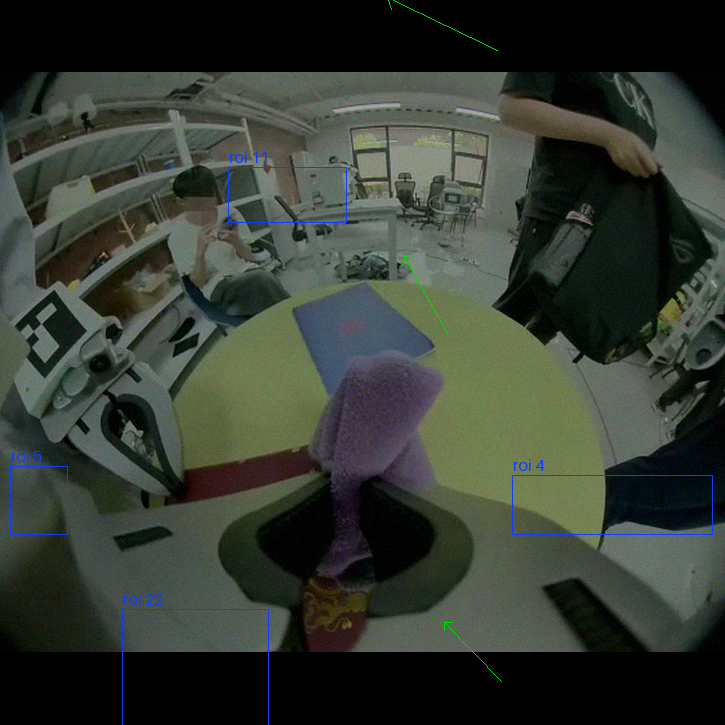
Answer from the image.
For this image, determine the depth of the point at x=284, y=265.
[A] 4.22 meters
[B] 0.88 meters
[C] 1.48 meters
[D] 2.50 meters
[D] 2.50 meters
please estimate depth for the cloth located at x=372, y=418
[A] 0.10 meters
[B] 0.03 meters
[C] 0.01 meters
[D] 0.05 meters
[A] 0.10 meters
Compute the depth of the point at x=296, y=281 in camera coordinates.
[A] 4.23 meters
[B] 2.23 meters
[B] 2.23 meters
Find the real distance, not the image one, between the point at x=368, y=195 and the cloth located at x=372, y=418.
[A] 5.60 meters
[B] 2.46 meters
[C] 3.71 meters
[A] 5.60 meters
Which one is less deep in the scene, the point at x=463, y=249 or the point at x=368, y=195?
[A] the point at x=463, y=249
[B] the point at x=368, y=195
[A] the point at x=463, y=249
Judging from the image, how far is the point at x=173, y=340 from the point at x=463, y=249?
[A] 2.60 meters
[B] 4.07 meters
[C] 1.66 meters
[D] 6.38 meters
[B] 4.07 meters
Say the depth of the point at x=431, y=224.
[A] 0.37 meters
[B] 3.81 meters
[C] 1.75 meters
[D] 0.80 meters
[B] 3.81 meters
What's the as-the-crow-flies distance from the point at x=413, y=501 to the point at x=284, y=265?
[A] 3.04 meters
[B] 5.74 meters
[A] 3.04 meters
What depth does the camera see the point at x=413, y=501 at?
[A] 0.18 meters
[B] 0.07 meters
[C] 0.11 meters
[B] 0.07 meters
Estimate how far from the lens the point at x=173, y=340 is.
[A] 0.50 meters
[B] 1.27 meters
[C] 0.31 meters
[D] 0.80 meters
[B] 1.27 meters
